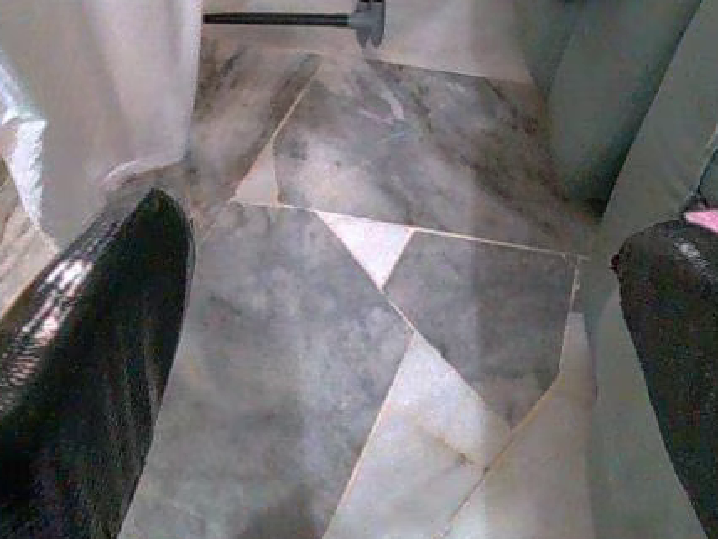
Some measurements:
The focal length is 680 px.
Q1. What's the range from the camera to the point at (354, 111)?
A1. The depth is 40.6 in.

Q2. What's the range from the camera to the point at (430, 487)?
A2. The depth is 30.9 in.

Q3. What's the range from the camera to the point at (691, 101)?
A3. The depth is 20.4 in.

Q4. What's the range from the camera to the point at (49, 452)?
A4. The depth is 2.5 in.

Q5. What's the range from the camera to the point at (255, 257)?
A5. The depth is 35.8 in.

